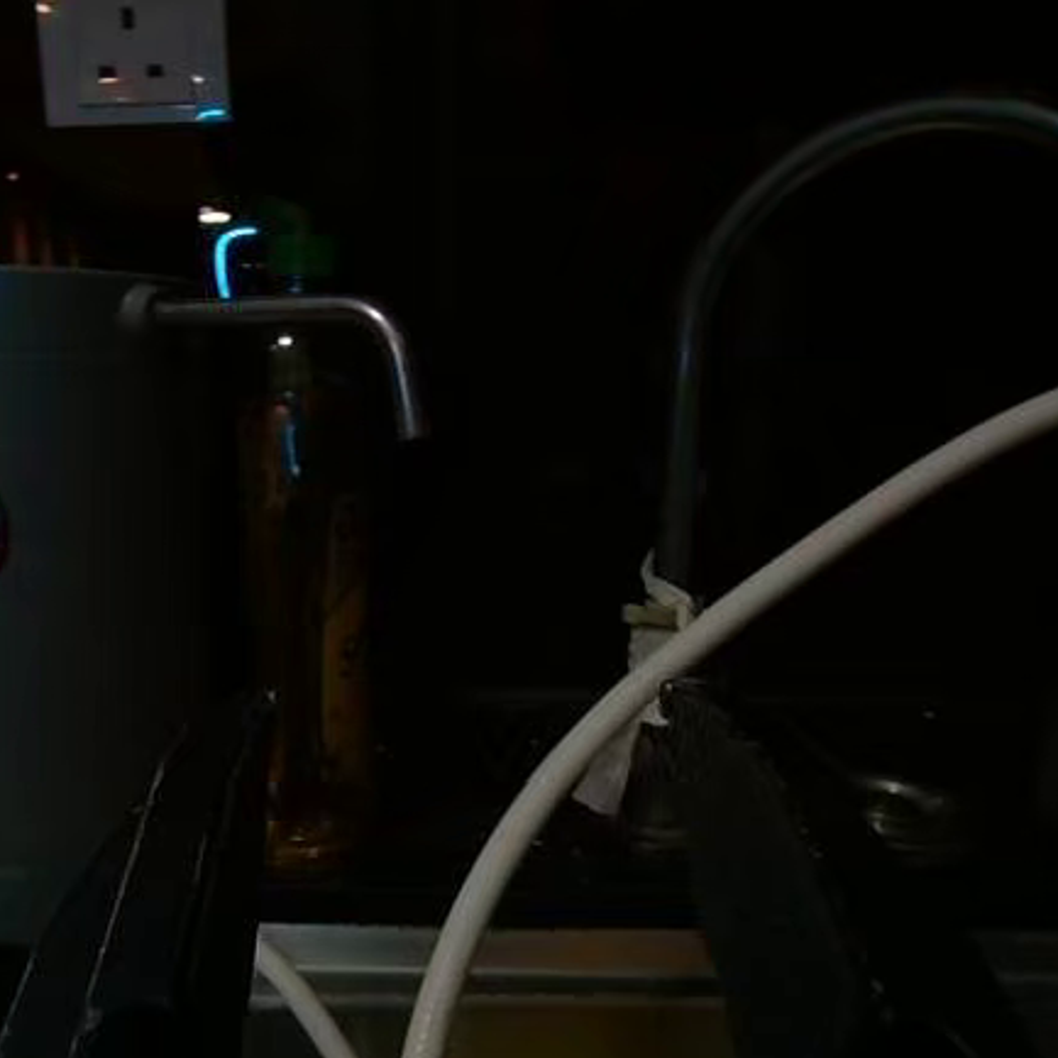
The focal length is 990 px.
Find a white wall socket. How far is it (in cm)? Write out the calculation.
Location: (130, 52)
Endpoints: (42, 65), (225, 58)
Size in the image = sqrt((225 - 42)^2 + (65 - 58)^2) = 183 px
True size ≈ 8.1 cm
Depth = focal length * true size / size in the image = 990 * 8.1 / 183 = 43.8 cm
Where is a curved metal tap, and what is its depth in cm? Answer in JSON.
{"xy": [890, 123], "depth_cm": 33.8}
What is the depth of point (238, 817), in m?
0.08
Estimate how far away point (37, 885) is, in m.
0.35
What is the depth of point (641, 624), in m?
0.42
